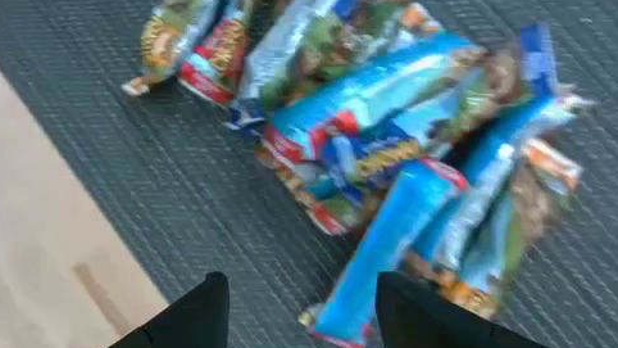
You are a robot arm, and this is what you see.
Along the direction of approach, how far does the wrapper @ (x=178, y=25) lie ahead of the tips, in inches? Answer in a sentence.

Moving straight along its axis, the tool tip reaches the level of the wrapper @ (x=178, y=25) after 7.8 in.

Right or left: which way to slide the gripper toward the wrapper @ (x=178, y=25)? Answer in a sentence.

To center on the wrapper @ (x=178, y=25), the arm must translate left.

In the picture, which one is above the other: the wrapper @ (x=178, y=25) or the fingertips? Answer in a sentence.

The wrapper @ (x=178, y=25) appears above the fingertips in the picture.

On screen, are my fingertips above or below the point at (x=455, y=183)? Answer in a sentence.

In the picture, the fingertips are below the point at (x=455, y=183).

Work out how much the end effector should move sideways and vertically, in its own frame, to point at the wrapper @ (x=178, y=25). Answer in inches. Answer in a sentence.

The in-plane displacement from the gripper axis to the wrapper @ (x=178, y=25) amounts to 2.7 in left and 3.2 in up.

